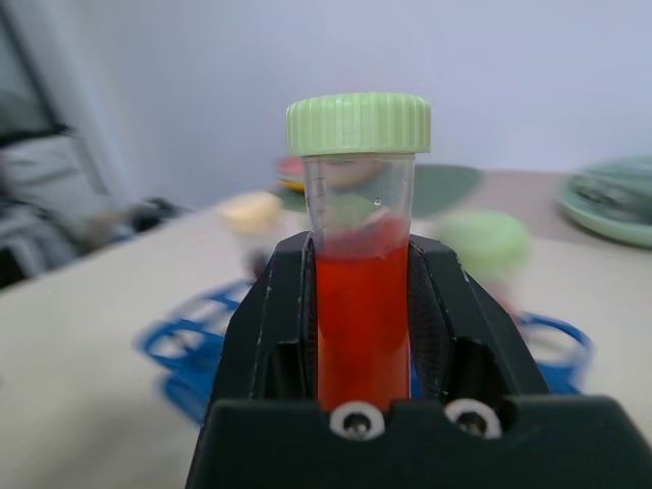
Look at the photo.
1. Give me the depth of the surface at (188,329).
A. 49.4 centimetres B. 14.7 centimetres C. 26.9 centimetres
C
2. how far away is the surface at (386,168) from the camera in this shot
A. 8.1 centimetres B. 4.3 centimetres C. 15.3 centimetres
A
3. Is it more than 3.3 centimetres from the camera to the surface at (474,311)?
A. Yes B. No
A
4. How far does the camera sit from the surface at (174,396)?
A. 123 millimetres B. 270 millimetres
B
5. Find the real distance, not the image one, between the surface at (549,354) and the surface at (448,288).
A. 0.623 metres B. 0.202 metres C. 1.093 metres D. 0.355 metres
B
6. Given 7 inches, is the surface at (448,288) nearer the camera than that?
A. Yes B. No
A
